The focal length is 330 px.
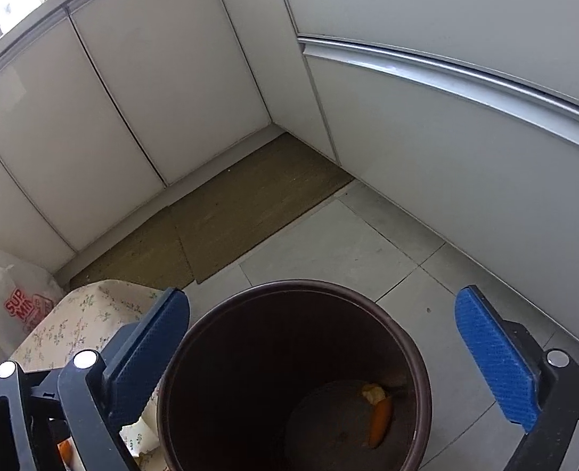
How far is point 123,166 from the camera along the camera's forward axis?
35.09 inches

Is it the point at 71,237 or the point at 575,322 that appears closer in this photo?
the point at 575,322

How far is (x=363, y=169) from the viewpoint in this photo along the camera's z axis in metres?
0.661

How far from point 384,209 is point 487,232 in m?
0.350

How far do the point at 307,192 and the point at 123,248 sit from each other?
0.648 metres

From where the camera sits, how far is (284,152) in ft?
3.404

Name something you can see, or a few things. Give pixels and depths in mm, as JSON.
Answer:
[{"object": "bin", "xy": [292, 406], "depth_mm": 508}, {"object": "brown mat", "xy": [228, 218], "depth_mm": 919}]

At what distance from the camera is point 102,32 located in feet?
2.114

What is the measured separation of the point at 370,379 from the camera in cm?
48.5

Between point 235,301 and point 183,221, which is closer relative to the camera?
point 235,301

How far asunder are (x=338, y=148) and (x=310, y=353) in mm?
452

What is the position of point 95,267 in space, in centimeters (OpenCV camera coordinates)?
(-68.1, 12.8, 100.7)

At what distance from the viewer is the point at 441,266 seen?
592 mm

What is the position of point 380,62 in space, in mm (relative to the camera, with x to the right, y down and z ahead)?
(120, -234, 390)

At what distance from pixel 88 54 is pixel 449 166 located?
2.925 ft

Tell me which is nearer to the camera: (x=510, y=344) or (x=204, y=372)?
(x=510, y=344)

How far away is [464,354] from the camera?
46.9cm

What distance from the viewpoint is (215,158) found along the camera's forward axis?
104.1cm
